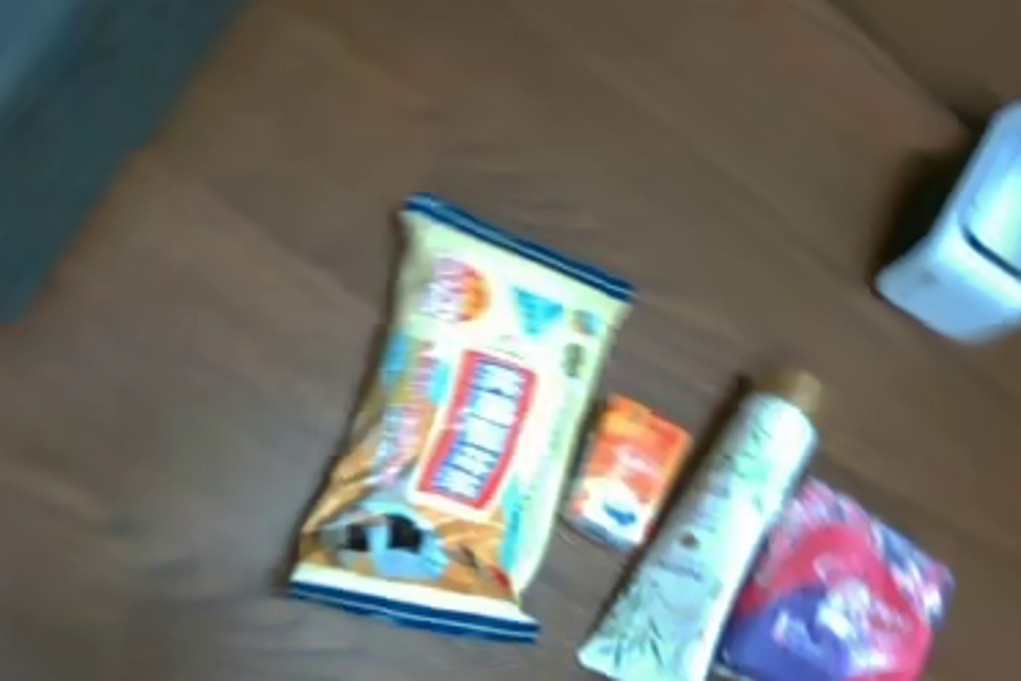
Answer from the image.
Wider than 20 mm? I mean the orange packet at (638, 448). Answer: Yes
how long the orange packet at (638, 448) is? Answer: My estimate is 78 mm.
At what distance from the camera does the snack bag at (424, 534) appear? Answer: 476 mm or so.
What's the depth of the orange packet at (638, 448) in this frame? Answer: About 509 mm from the camera.
